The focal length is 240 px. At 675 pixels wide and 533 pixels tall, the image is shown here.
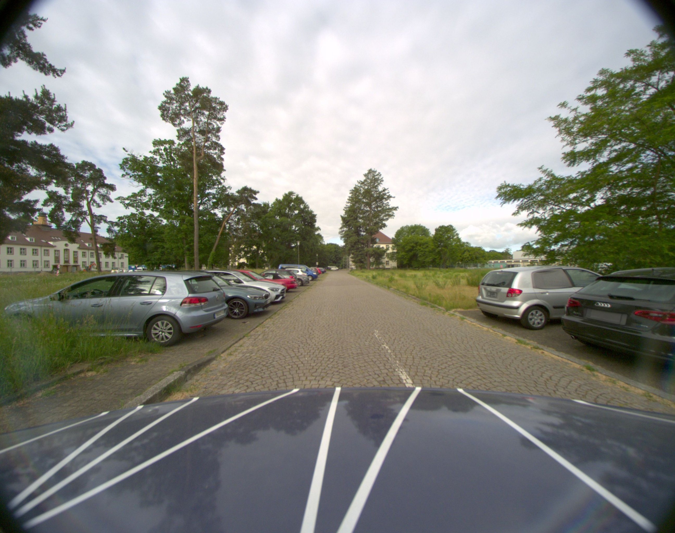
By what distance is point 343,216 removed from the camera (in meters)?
68.5

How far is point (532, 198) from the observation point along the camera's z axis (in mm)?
9368

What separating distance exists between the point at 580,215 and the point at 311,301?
36.2 ft

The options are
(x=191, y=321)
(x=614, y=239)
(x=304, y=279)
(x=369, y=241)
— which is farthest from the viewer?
(x=369, y=241)

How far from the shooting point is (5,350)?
304 centimetres

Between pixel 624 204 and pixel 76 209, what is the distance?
229 feet

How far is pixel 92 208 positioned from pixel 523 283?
64675mm

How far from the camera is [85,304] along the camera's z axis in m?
4.19

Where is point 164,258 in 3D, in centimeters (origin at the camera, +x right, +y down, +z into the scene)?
(-4724, -293, 6442)

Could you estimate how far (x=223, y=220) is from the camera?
167 feet

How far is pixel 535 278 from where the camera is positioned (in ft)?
18.7

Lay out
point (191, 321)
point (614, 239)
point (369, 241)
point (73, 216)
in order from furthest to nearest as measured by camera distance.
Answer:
1. point (369, 241)
2. point (73, 216)
3. point (614, 239)
4. point (191, 321)

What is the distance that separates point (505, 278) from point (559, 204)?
17.9ft

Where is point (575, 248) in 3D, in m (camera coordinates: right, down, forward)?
(9.20, -0.79, 9.22)

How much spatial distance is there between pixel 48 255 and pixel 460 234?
128 metres

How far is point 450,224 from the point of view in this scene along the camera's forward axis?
5771 cm

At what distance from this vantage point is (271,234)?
252 ft

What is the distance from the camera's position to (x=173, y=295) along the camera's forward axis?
473 centimetres

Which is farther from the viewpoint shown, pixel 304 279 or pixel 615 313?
pixel 304 279

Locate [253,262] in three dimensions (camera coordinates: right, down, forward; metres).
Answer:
(-26.32, -1.90, 73.39)

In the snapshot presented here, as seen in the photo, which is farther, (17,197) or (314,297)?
(314,297)

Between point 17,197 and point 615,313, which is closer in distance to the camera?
point 615,313

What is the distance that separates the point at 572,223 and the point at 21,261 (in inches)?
4830
